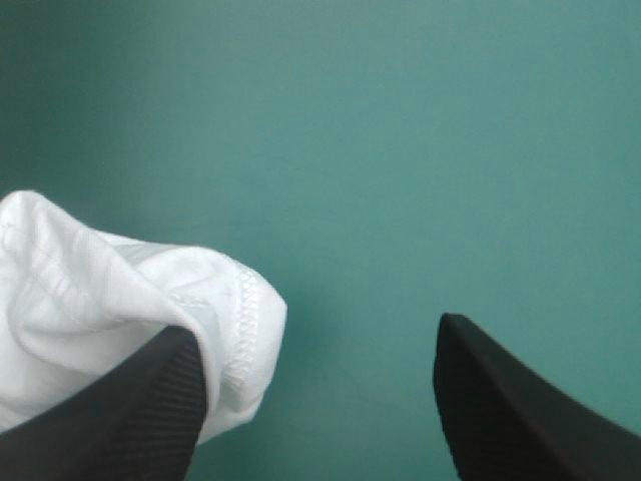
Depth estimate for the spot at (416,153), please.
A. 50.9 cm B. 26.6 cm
B.
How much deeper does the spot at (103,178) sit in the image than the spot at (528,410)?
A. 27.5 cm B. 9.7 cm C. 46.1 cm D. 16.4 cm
D.
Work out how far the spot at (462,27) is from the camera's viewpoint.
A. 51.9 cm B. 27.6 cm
B.
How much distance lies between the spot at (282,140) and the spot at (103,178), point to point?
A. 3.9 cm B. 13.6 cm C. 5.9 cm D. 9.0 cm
D.
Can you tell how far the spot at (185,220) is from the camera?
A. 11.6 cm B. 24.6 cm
B.
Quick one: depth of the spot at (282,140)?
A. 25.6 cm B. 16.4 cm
A.
